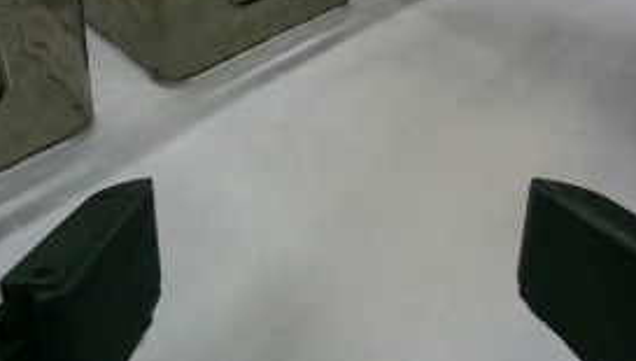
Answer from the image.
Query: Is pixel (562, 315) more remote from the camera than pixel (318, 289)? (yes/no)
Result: No.
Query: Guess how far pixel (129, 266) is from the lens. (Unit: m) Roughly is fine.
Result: 0.08
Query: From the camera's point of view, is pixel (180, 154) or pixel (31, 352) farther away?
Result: pixel (180, 154)
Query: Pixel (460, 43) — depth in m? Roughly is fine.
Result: 0.32
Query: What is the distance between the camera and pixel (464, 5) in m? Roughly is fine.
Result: 0.36
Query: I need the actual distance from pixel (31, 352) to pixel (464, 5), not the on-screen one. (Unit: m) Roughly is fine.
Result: 0.36
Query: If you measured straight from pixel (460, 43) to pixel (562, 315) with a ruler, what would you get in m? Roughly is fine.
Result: 0.26
